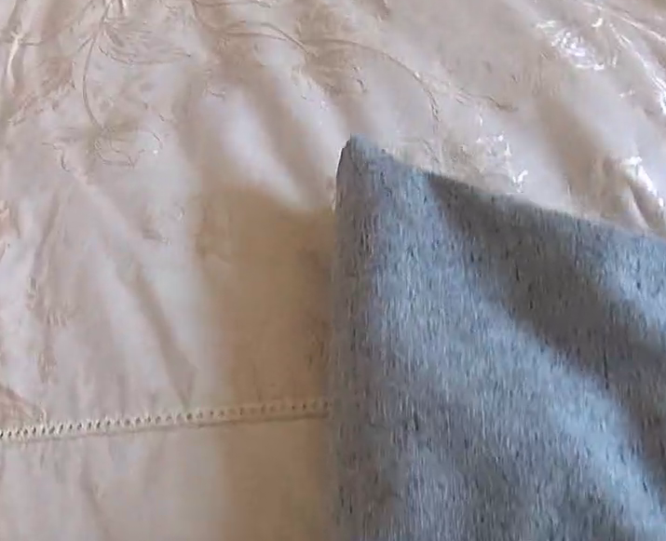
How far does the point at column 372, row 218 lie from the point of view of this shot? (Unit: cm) About 28.7 centimetres
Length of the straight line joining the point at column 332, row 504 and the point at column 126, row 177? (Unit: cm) About 21.1 centimetres
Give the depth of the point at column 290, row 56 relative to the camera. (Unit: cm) About 40.6 centimetres
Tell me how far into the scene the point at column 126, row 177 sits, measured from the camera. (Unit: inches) About 14.0 inches
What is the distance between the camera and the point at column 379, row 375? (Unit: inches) About 10.2 inches
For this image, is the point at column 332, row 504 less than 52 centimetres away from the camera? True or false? True
